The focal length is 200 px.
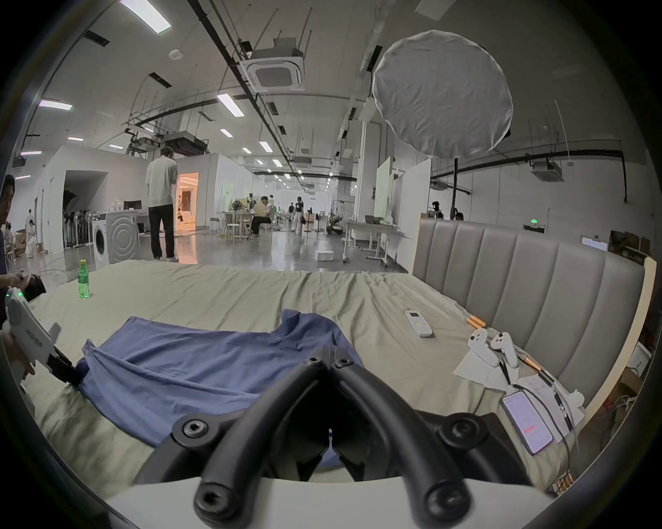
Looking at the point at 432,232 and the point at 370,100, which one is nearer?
the point at 432,232

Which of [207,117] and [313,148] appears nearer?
[207,117]

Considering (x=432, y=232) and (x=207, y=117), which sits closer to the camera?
(x=432, y=232)

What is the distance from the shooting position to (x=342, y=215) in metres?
7.14

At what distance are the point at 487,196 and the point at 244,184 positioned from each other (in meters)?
9.85

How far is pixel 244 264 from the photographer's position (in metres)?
2.96

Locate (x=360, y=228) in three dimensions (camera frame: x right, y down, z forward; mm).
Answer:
(527, -658, 3452)

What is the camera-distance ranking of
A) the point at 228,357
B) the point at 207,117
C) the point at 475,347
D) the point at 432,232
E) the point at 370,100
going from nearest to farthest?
the point at 228,357 → the point at 475,347 → the point at 432,232 → the point at 370,100 → the point at 207,117

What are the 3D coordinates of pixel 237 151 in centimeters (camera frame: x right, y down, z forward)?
(-379.9, -461.2, 647.6)

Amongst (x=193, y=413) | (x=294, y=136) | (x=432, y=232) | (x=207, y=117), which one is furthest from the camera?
(x=294, y=136)

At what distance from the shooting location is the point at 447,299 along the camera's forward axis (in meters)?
0.72

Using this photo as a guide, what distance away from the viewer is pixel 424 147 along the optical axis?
1.02 metres

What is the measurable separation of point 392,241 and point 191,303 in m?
3.80

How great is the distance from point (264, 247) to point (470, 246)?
13.702 ft

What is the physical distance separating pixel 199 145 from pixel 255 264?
5.97m

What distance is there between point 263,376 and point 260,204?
571.4cm

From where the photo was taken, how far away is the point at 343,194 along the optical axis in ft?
23.21

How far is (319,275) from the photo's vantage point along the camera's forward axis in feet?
3.24

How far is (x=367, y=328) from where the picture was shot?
533 mm

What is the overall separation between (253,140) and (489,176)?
31.590 ft

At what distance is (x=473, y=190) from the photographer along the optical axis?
267.57 inches

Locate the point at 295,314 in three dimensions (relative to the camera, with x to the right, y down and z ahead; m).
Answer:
(-0.091, 0.129, 0.486)

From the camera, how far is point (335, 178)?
703.5cm
